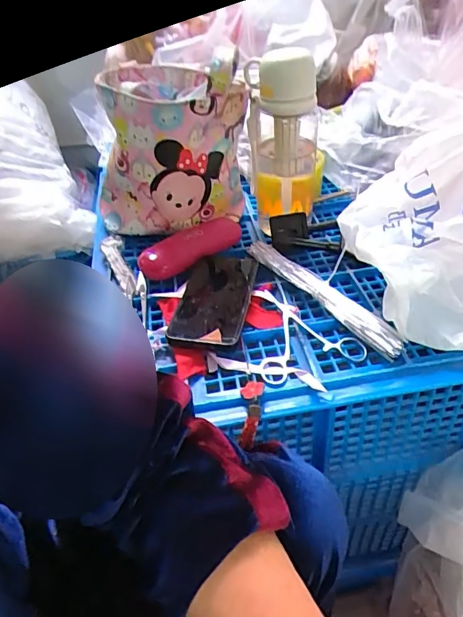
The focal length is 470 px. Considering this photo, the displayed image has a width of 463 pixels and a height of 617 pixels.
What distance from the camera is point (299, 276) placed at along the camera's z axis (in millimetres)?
565

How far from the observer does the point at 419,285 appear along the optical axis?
0.460 m

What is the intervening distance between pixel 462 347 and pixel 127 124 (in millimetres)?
442

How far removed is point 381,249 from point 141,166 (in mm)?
309

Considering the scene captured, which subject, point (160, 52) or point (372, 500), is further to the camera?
point (160, 52)

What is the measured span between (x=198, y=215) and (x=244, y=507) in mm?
423

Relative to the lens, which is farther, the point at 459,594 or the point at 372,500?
the point at 372,500

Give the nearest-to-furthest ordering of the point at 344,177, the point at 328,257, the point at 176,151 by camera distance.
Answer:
the point at 176,151 < the point at 328,257 < the point at 344,177

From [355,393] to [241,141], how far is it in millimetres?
464

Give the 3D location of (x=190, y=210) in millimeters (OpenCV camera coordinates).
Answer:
(-55, -129, 617)

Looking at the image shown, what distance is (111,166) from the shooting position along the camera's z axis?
615 millimetres

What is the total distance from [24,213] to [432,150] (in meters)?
0.684

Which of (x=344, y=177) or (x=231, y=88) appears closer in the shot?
(x=231, y=88)

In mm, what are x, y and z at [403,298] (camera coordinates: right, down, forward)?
(170, -10, 461)

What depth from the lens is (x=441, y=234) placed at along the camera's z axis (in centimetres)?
45.9

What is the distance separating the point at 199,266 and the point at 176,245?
91 millimetres

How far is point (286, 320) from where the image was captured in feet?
1.715

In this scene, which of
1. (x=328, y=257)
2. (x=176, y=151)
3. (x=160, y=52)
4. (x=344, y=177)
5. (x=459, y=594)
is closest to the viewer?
(x=459, y=594)

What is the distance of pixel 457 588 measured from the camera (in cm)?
45.9

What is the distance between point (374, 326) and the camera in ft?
1.569

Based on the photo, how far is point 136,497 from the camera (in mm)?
316

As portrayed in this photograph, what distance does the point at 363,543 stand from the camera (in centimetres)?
72.0

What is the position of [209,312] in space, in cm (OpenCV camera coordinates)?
(-3.3, 0.6, 71.5)
